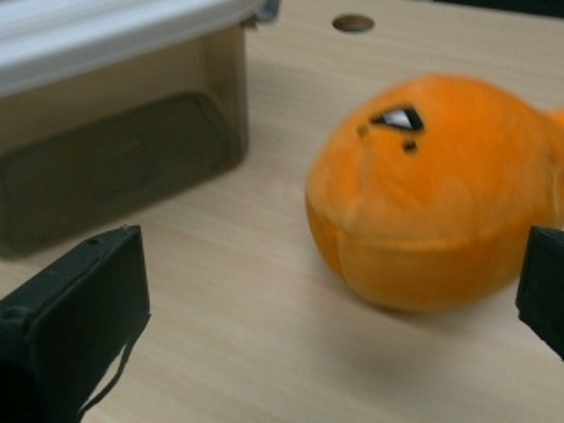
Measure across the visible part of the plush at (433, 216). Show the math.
Actual size: about 11.3 cm
Endpoints: (406, 310), (474, 79)
Apparent size = sqrt((474 - 406)^2 + (310 - 79)^2) = 241 px
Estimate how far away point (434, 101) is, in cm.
16.8
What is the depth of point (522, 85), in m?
0.361
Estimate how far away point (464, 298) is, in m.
0.177
